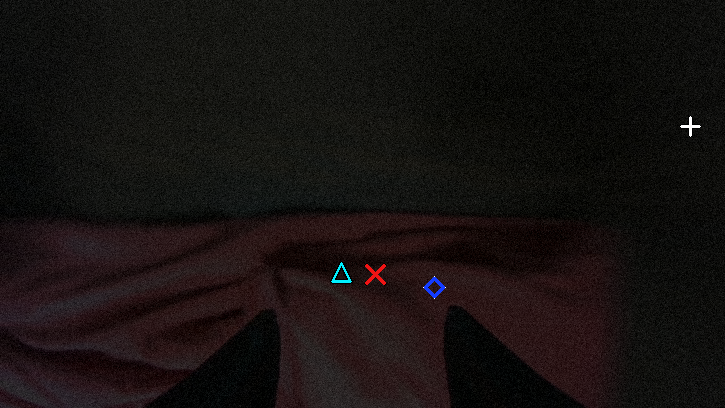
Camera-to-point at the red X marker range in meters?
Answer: 0.241
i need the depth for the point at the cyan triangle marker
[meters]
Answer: 0.239
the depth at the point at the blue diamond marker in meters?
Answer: 0.241
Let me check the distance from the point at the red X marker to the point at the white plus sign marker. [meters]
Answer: 0.219
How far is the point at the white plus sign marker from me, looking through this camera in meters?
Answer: 0.228
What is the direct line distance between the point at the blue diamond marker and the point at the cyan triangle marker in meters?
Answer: 0.062
